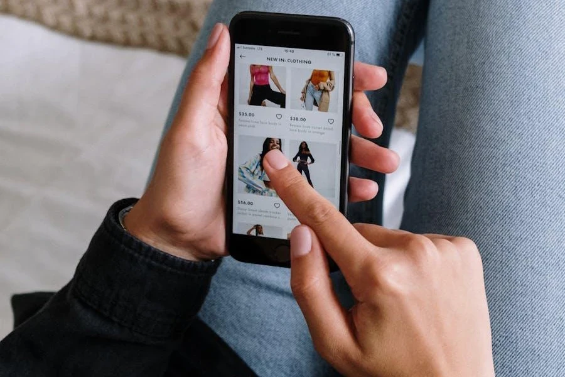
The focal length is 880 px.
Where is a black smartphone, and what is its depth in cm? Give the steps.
Location: (286, 121)
Edge pixels: (262, 262), (301, 16)
Size in pixels = √((301 - 262)² + (262 - 16)²) = 249 px
Actual size ≈ 13.8 cm
Depth = focal length · actual size / size in pixels = 880 · 13.8 / 249 = 48.8 cm
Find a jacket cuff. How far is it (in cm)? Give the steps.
Location: (139, 281)
Edge pixels: (85, 254), (197, 311)
Size in pixels = √((197 - 85)² + (311 - 254)²) = 126 px
Actual size ≈ 6.6 cm
Depth = focal length · actual size / size in pixels = 880 · 6.6 / 126 = 46.1 cm
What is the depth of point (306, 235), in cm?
41.4
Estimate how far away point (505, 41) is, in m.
0.505
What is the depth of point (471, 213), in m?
0.483
